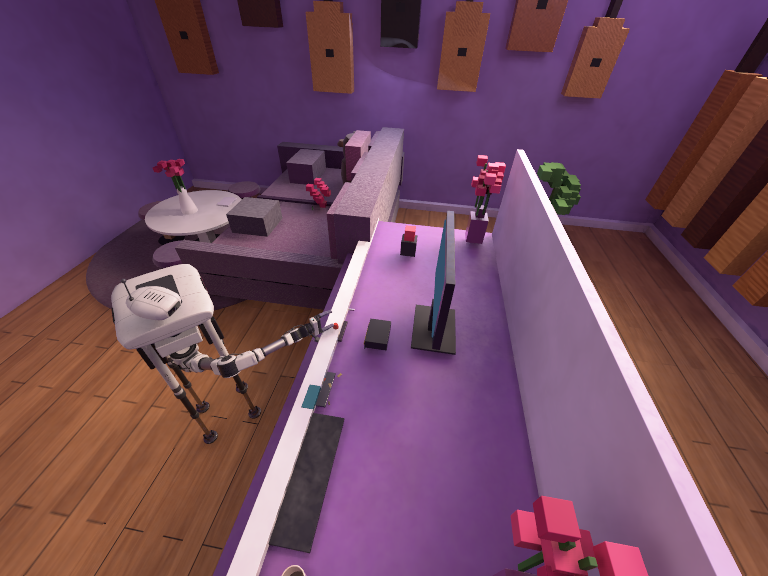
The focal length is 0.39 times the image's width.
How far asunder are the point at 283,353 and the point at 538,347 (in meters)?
2.261

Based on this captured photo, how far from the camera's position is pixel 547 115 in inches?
164.17

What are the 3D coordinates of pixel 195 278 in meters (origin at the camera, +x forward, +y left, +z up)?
(1.848, 1.095, 0.055)

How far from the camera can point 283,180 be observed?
14.512 feet

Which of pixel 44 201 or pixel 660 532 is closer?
pixel 660 532

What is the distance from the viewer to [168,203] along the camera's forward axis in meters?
4.040

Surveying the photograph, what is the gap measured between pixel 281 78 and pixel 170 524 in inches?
195.53

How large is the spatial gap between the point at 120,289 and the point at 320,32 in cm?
375.4

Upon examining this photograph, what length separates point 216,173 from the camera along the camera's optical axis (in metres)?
5.477

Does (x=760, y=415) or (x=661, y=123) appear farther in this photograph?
(x=661, y=123)

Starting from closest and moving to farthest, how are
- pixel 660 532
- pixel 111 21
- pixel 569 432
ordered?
pixel 660 532, pixel 569 432, pixel 111 21

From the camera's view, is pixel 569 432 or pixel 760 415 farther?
pixel 760 415

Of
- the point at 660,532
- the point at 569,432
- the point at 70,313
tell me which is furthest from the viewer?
the point at 70,313

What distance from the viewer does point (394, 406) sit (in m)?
1.629

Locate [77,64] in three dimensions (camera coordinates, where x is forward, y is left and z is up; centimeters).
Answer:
(361.2, 348.0, 253.7)

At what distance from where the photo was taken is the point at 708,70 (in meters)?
3.640

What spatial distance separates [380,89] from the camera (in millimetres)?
4272

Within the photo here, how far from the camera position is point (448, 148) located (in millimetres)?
4627

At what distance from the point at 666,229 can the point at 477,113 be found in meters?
3.232

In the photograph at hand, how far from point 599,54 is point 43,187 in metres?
6.268

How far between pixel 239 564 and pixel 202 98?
563.9 centimetres

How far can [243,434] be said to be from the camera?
243.2cm

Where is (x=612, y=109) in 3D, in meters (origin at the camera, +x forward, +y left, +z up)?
(4.019, -2.886, 2.255)
